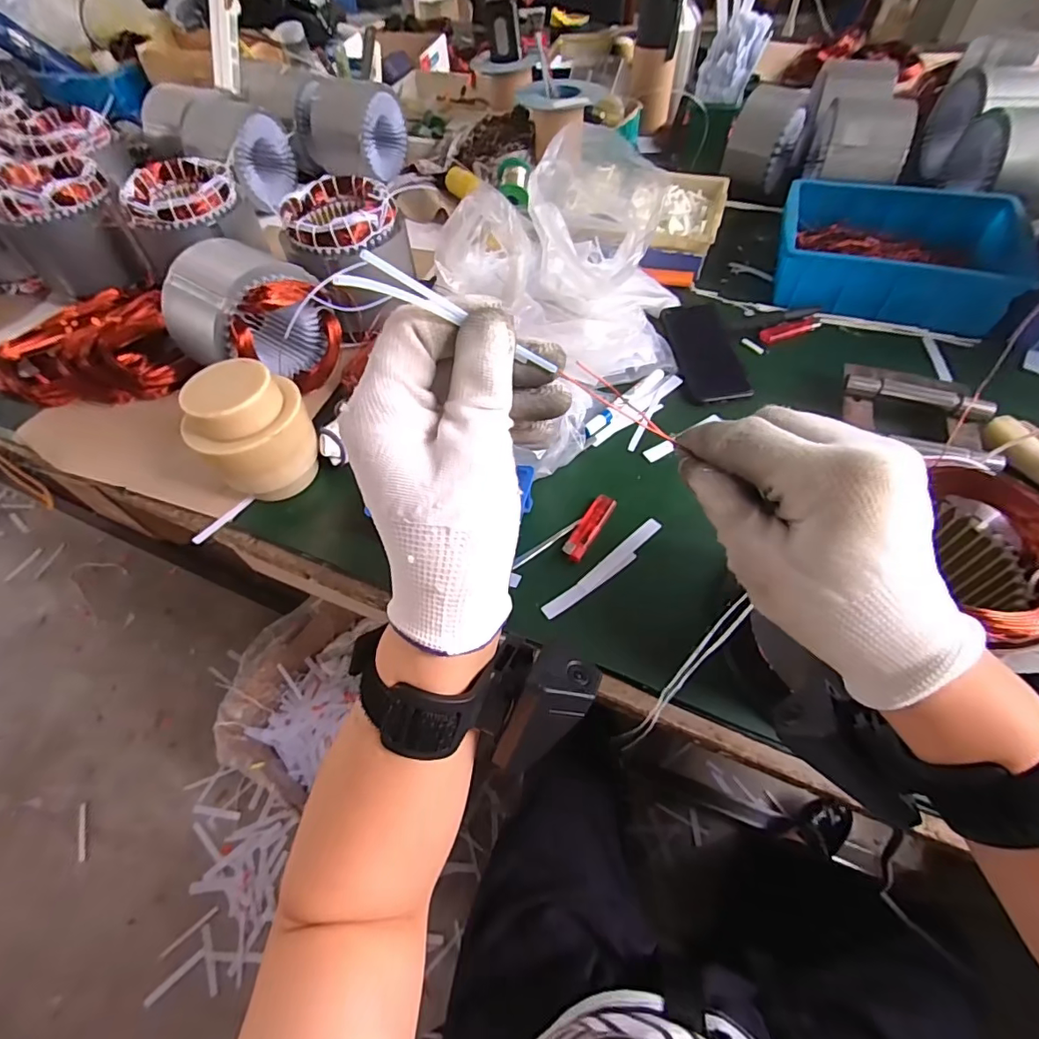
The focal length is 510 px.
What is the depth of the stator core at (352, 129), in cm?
96.4
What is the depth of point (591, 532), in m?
0.519
